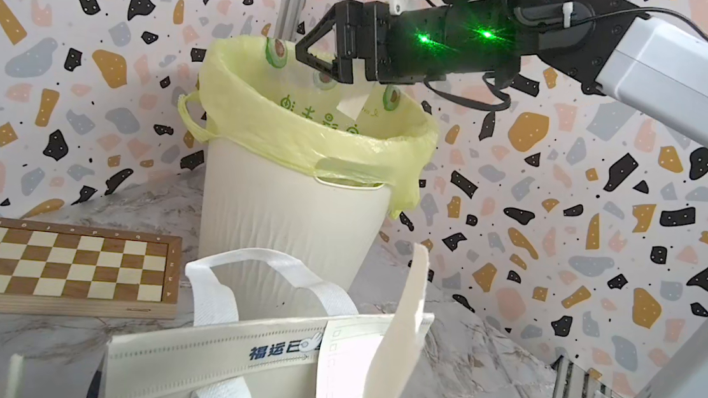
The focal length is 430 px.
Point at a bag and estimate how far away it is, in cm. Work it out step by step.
Location: (244, 99)
Edges: (199, 73), (426, 163)
Span in pixels = sqrt((426 - 199)**2 + (163 - 73)**2) = 244 px
Real span ~ 25.5 cm
Distance = focal length * real span / span in pixels = 430 * 25.5 / 244 = 44.9 cm
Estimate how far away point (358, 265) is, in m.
0.573
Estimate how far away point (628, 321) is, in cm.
68.6
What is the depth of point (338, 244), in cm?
49.6
